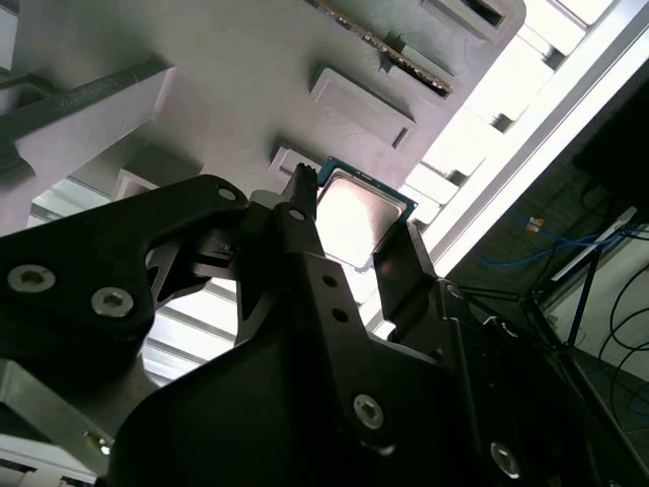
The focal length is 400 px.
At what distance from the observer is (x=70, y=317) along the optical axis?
0.205 feet

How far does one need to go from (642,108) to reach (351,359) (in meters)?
1.321

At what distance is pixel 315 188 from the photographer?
0.461 ft

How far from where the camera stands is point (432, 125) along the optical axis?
22.5 centimetres

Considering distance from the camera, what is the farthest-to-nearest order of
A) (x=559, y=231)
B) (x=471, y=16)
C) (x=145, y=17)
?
(x=559, y=231), (x=145, y=17), (x=471, y=16)

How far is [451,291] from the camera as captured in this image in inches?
4.88

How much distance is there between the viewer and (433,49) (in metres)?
0.204

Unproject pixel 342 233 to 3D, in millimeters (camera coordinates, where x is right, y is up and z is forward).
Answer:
(7, 2, 158)

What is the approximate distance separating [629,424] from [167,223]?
212.7 centimetres

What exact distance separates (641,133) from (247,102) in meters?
1.251

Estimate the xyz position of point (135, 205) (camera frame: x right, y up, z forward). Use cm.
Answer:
(-4.3, 0.8, 9.2)

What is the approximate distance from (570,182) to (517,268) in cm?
32.2

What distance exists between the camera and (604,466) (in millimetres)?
82

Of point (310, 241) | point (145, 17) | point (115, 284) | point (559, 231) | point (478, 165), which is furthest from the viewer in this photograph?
point (559, 231)

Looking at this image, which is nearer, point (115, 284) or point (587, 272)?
point (115, 284)

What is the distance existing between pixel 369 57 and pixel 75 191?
0.660 ft

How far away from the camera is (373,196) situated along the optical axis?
0.149m

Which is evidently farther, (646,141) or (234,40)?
(646,141)

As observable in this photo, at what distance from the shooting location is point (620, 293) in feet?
3.952

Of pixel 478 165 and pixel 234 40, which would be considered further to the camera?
pixel 478 165

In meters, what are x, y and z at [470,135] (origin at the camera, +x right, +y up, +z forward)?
(0.086, 0.061, 0.234)

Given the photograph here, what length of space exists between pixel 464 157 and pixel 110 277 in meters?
0.218

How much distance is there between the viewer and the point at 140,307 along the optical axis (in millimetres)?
70
